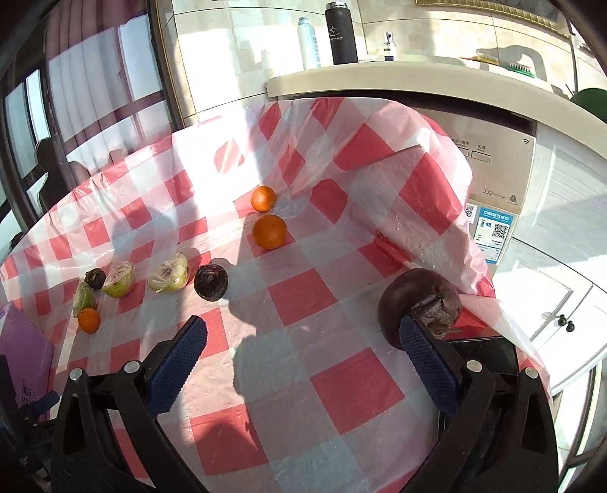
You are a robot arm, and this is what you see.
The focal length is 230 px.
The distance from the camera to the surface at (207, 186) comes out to 405 mm.
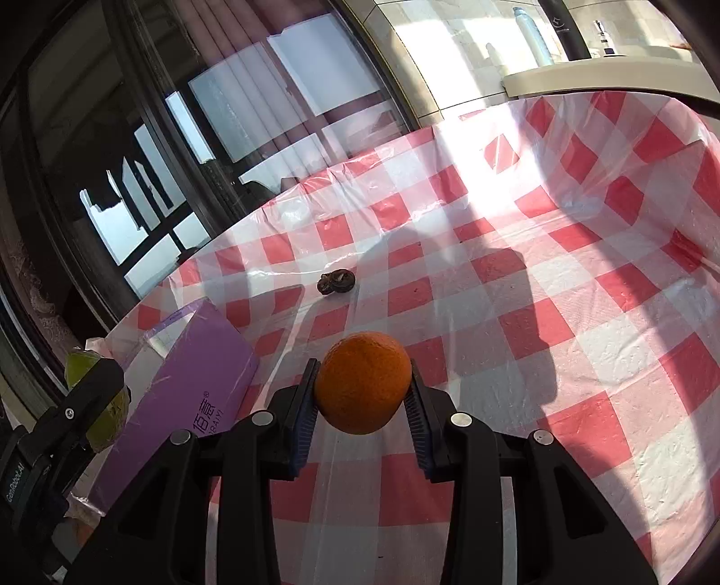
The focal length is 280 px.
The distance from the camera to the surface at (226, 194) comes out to 570 mm.
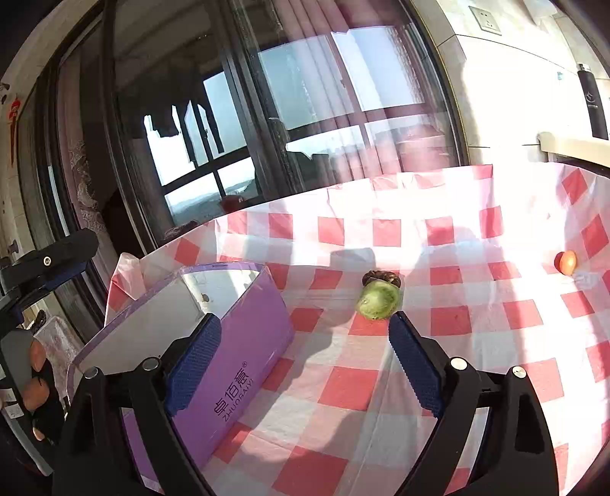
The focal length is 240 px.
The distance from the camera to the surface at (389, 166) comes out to 661 mm.
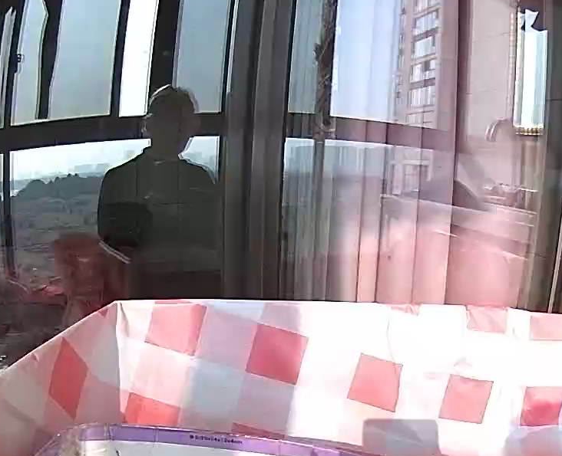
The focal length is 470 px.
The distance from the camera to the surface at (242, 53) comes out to 541 mm.
